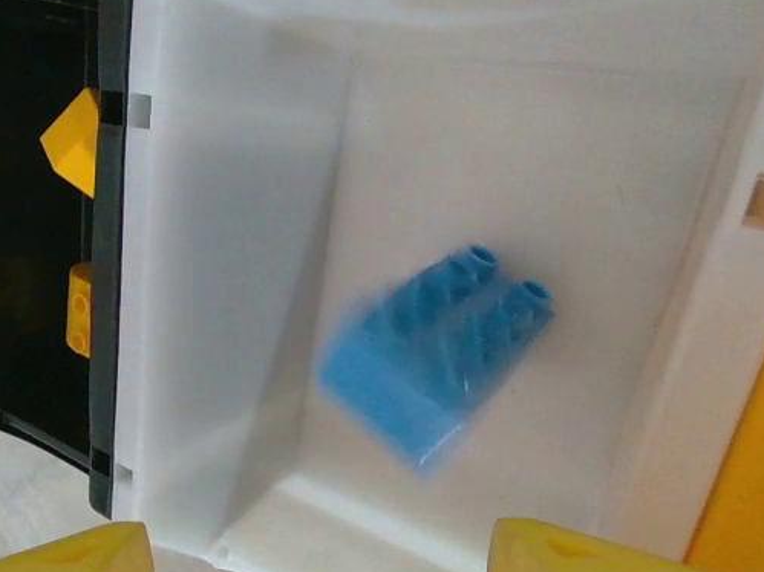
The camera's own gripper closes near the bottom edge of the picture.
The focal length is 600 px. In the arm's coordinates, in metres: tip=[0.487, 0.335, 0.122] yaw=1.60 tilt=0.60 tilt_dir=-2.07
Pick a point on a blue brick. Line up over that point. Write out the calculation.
Blue brick: pixel (423, 354)
Going straight down, the gripper lands at: (490, 392)
Offset right in the picture ≈ 0.002 m
Offset up in the picture ≈ 0.023 m
Picture right, in the arm's axes = (cos(yaw), sin(yaw)) = (cos(1.60), sin(1.60)) = (-0.029, 1.000)
Picture up, in the arm's axes = (-sin(yaw), cos(yaw)) = (-1.000, -0.029)
Move = offset right × picture right + offset up × picture up = 0.002 × (-0.029, 1.000) + 0.023 × (-1.000, -0.029) = (-0.023, 0.001) m
Goal = tip + move = (0.487, 0.335) + (-0.023, 0.001) = (0.464, 0.336) m
Distance to move = √((-0.023)² + 0.001²) = 0.023 m
Lined up to begin with (within 0.02 m)? 0.023 ≥ 0.02, so no
